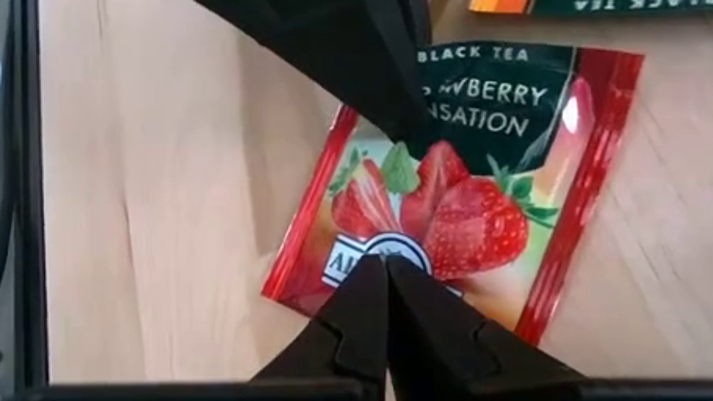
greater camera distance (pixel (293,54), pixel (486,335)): Pixel (293,54).
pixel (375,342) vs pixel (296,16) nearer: Pixel (375,342).
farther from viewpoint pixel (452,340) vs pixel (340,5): Pixel (340,5).
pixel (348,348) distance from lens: 2.6 inches.
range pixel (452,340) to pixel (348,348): 0.6 inches.
